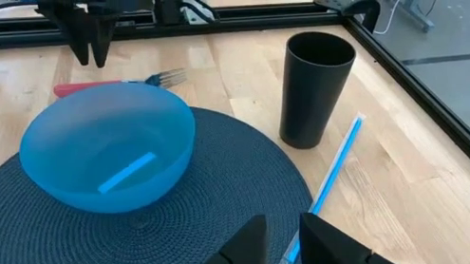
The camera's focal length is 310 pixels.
**Question:** Pushing a blind up over this picture from the bottom, which disappears first: the light blue strip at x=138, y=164 or the black cup?
A. the light blue strip
B. the black cup
**Answer:** A. the light blue strip

**Question:** Which of the image's two halves, right or left, should you print if you want the black cup out of the print?
A. left
B. right
**Answer:** A. left

**Question:** If the frame were rotated by two half-turns, where would the black cup sit relative to the light blue strip, left or right?
A. right
B. left
**Answer:** A. right

**Question:** If you kept only the pixel columns with index above width / 2, would the light blue strip still be visible?
A. yes
B. no
**Answer:** B. no

